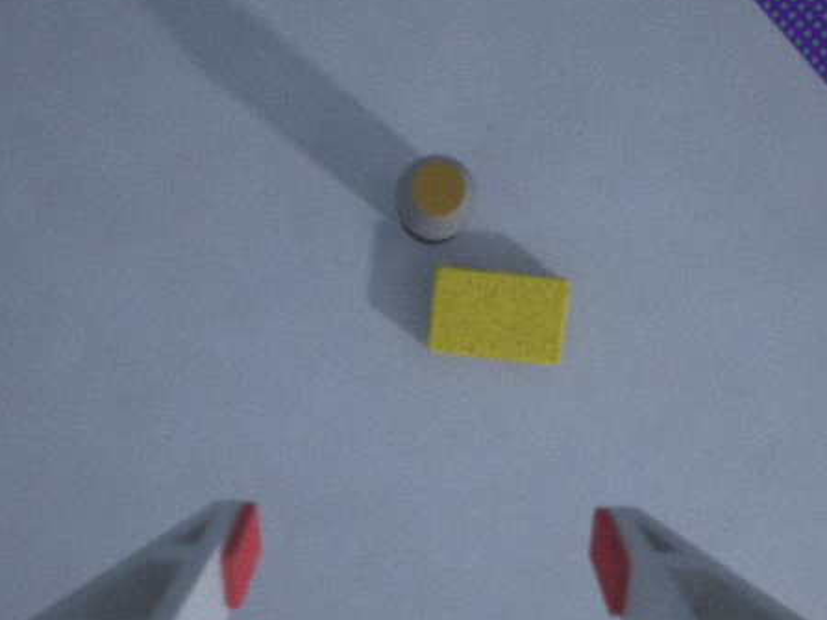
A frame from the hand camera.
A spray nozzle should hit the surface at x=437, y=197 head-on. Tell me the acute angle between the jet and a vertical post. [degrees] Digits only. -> 0
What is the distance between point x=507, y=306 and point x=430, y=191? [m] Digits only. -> 0.12
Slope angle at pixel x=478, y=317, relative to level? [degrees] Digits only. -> 0
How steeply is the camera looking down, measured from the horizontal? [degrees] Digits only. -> 88
